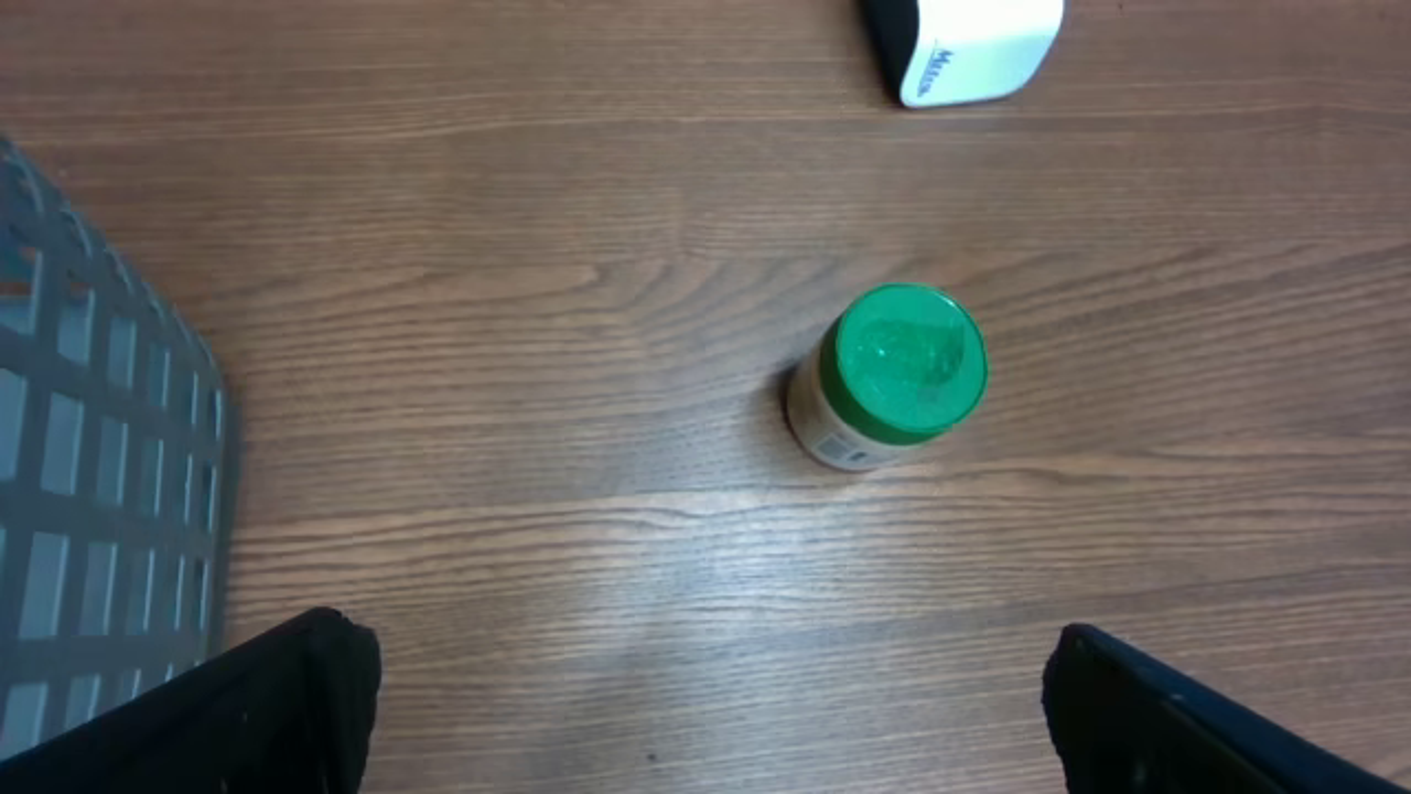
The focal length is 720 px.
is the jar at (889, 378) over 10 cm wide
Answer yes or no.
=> No.
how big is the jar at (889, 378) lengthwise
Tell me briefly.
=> It comes to about 9.6 cm.
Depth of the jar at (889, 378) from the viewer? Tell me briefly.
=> Close to 28.6 cm.
